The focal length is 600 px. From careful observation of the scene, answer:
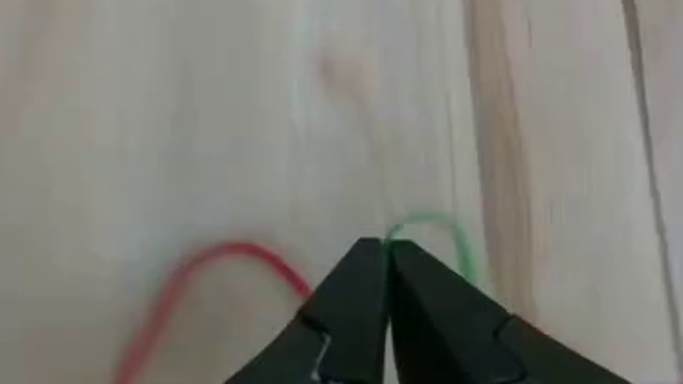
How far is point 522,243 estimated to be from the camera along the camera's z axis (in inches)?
5.50

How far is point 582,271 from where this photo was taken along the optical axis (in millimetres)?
141

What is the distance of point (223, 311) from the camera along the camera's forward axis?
12.8 cm

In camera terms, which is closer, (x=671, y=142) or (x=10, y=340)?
(x=10, y=340)

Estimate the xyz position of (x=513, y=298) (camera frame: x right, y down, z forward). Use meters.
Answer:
(0.039, 0.024, 0.137)

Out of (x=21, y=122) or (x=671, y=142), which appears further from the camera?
(x=671, y=142)

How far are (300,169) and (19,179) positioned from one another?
0.196 ft

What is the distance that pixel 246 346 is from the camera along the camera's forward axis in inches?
5.04

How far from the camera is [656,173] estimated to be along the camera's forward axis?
0.147 meters

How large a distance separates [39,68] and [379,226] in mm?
83

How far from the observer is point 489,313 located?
7.7 centimetres

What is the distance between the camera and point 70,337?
0.405ft

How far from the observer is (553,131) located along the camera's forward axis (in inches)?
5.70

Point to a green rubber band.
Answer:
(436, 232)

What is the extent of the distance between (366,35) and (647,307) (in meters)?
0.093

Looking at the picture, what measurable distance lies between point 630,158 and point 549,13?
0.041 m

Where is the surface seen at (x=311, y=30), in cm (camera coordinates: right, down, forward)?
(-0.7, -3.8, 14.0)
